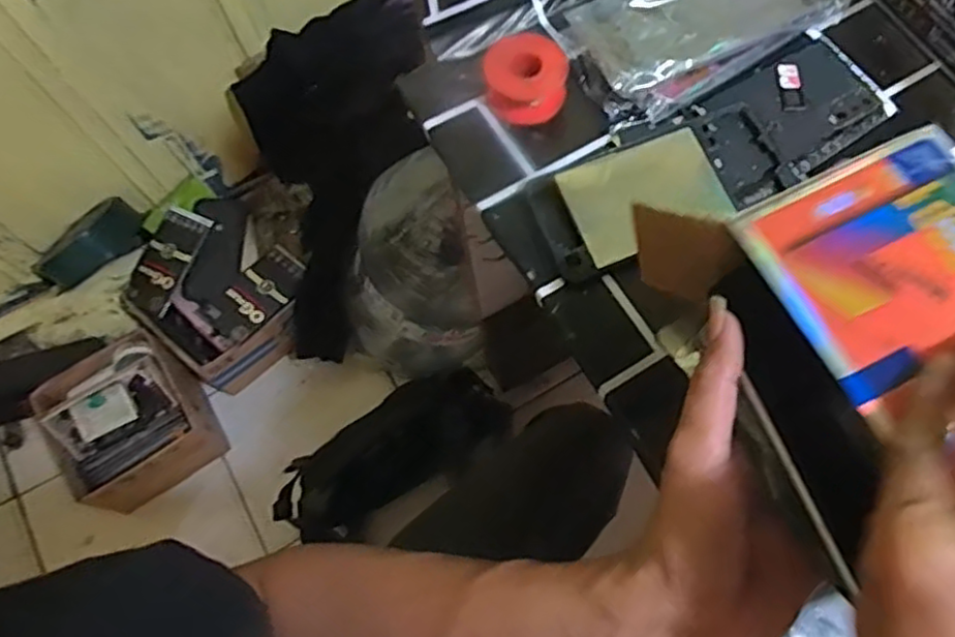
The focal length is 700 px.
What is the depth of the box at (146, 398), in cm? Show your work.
Opposite edges: (57, 465), (199, 381)
Actual size ~ 25.1 cm
Size in the image = sqrt((199 - 57)**2 + (465 - 381)**2) = 165 px
Depth = focal length * actual size / size in the image = 700 * 25.1 / 165 = 106.5 cm
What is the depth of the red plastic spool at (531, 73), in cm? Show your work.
Opposite edges: (525, 31), (525, 126)
Actual size ~ 6.3 cm
Size in the image = 126 - 31 = 95 px
Depth = focal length * actual size / size in the image = 700 * 6.3 / 95 = 46.4 cm
